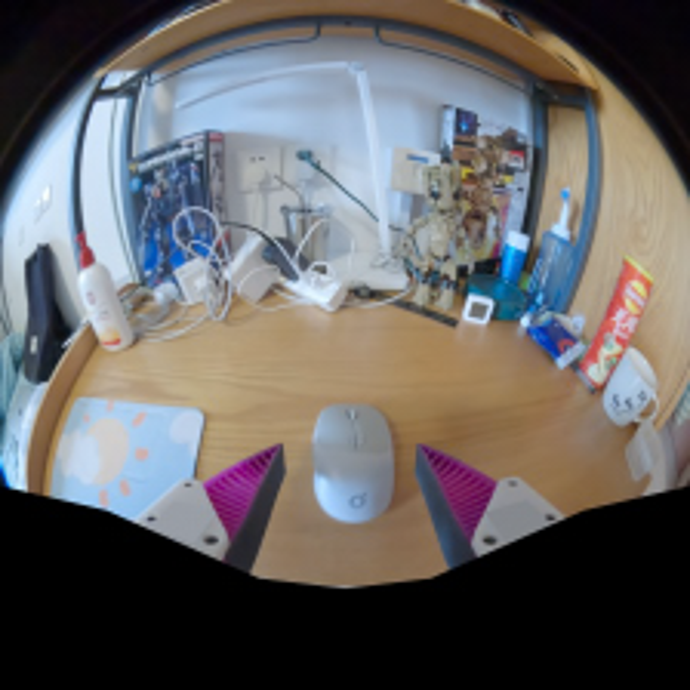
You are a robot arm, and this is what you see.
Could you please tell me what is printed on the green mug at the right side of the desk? The mug on the right is white rather than green, and it has dark markings on it.
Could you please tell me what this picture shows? It shows a wide-angle view of a wooden desk with a computer mouse between two gripper fingers and assorted items around the edges.
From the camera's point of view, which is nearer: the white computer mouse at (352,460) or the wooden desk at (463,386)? It looks like the white computer mouse is nearer.
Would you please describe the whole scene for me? A wooden desk stands against a pale wall, with tangled cables, a lamp, a mechanical-looking figure and illustrated boxes towards the back. Bottles, a bright red packet and a mug sit near the sides, and a light blue mat with a sun design lies at the left. Two gripper fingers with magenta inner parts reach in from the bottom, on either side of a computer mouse.
